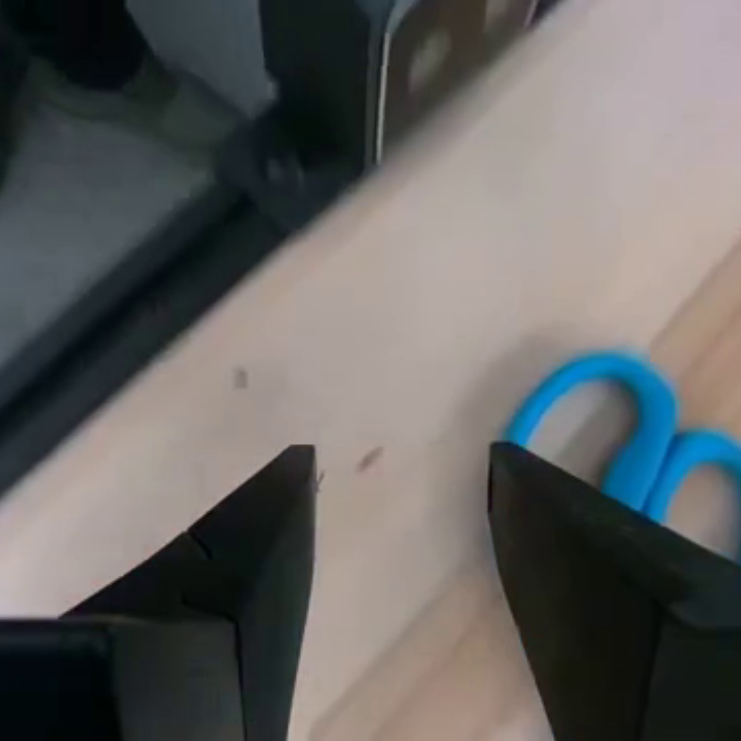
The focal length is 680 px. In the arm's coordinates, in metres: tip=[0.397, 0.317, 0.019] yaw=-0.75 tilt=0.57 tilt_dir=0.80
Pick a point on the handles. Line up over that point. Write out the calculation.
Handles: pixel (663, 474)
Where the gripper would land: (405, 485)
Gap right in the picture: about 0.049 m
Gap up in the picture: about 0.002 m
Picture right, in the arm's axes = (cos(yaw), sin(yaw)) = (cos(-0.75), sin(-0.75)) = (0.732, -0.682)
Picture up, in the arm's axes = (-sin(yaw), cos(yaw)) = (0.682, 0.732)
Move = gap right * picture right + gap up * picture up = 0.049 * (0.732, -0.682) + 0.002 * (0.682, 0.732) = (0.037, -0.032) m
Target = tip + move = (0.397, 0.317) + (0.037, -0.032) = (0.434, 0.285) m
Length of the move = sqrt(0.037^2 + (-0.032)^2) = 0.049 m
Lined up already (within 0.02 m)? 0.049 >= 0.02, so no
